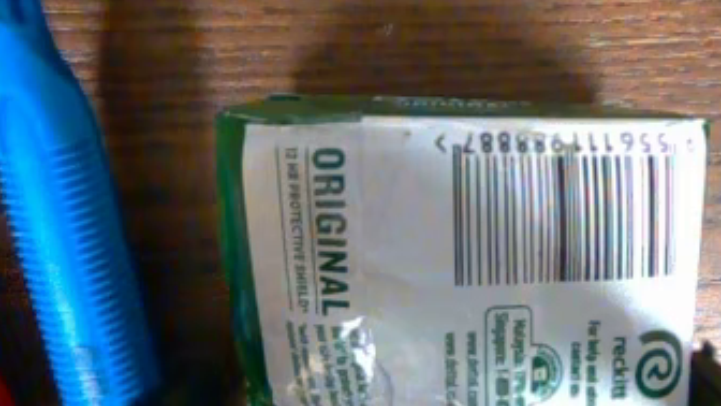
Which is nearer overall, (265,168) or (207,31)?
(265,168)

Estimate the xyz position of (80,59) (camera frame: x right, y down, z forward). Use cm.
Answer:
(-3.9, -2.0, 10.1)

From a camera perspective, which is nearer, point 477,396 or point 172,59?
point 477,396

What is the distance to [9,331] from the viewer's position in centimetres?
10.9

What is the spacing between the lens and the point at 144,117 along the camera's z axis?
10.2 cm

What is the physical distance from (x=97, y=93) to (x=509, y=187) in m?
0.062

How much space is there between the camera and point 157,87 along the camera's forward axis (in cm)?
10.1

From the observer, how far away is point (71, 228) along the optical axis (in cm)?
8.6

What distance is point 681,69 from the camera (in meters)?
0.098

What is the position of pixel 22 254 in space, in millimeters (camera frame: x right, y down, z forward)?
(-40, 6, 89)

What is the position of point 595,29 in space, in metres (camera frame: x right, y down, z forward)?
(0.034, -0.025, 0.097)

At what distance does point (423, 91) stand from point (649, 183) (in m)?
0.039

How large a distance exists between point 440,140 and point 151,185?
0.167ft

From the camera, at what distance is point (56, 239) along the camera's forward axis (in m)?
0.086

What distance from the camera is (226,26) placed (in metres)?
0.100

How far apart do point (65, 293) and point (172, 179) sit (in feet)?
0.074

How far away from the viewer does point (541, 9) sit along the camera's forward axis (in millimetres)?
97

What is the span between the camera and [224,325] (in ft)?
0.353

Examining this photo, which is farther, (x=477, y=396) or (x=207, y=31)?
(x=207, y=31)
